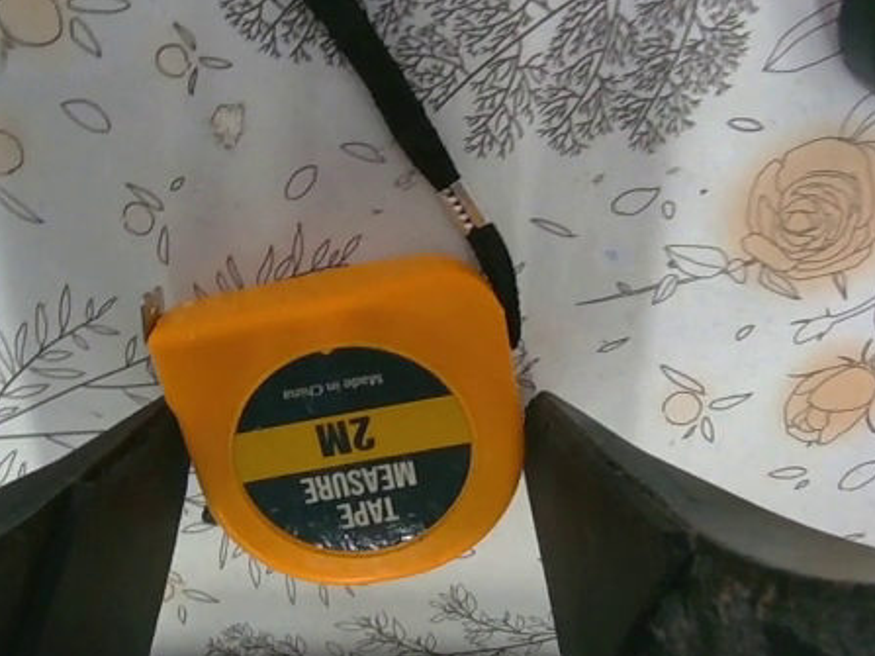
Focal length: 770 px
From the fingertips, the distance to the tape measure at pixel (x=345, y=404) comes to 2 cm.
